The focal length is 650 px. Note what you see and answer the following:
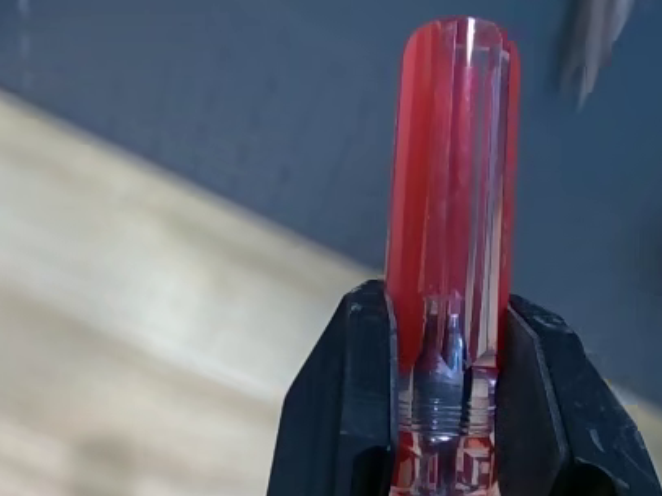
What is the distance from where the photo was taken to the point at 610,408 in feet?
0.28

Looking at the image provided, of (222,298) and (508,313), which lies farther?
(222,298)

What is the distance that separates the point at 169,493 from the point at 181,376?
0.06 meters

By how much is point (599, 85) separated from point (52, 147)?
0.28 m

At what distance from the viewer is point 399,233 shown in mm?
117

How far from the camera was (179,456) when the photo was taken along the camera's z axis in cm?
29.5

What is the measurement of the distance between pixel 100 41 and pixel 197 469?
0.20 m

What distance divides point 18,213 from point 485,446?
0.31 metres

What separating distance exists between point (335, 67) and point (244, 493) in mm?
195

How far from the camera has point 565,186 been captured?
11.72 inches

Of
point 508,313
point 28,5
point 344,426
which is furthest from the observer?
point 28,5

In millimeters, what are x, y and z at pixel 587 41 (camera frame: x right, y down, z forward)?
(102, -82, 248)

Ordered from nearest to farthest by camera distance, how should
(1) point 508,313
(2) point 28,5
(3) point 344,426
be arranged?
(3) point 344,426 → (1) point 508,313 → (2) point 28,5

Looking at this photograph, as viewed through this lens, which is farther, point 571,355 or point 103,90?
point 103,90

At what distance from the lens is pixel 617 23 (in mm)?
240

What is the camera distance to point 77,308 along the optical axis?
0.33 meters

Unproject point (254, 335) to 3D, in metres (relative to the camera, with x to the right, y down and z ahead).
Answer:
(-0.040, 0.047, 0.344)

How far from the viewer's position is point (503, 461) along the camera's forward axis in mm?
98

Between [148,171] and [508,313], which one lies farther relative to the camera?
[148,171]

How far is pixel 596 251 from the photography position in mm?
320

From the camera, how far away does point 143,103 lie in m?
0.33

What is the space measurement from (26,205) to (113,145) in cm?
5.5

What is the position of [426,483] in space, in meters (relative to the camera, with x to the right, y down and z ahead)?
(0.016, 0.040, 0.106)
